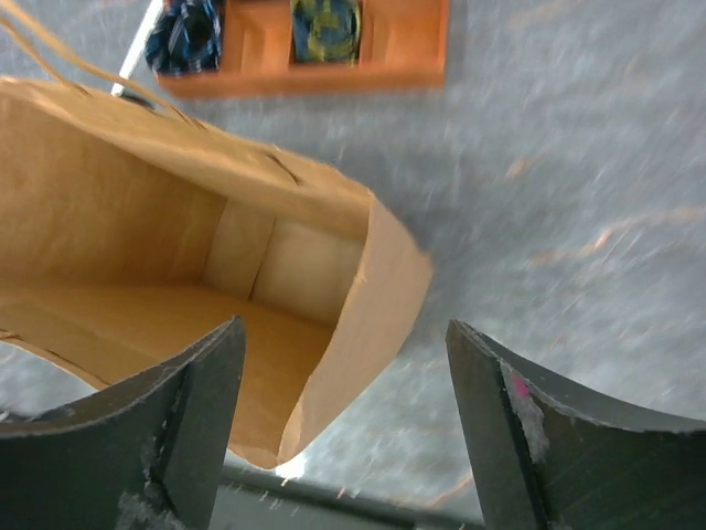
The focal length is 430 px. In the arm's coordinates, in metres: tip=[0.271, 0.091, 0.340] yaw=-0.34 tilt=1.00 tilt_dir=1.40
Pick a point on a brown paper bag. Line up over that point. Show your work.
Brown paper bag: at (152, 226)
Going straight down, the gripper lands at: (426, 317)
Error right in the picture ≈ -0.251 m
Error up in the picture ≈ 0.089 m
Picture right, in the arm's axes = (cos(yaw), sin(yaw)) = (cos(-0.34), sin(-0.34)) = (0.943, -0.333)
Picture up, in the arm's axes = (-sin(yaw), cos(yaw)) = (0.333, 0.943)
Move = error right × picture right + error up × picture up = -0.251 × (0.943, -0.333) + 0.089 × (0.333, 0.943) = (-0.207, 0.168) m
New position = tip + move = (0.271, 0.091) + (-0.207, 0.168) = (0.064, 0.259) m
Length of the move = √((-0.207)² + 0.168²) = 0.267 m
Lined up before moving (within 0.02 m)? 0.267 ≥ 0.02, so no
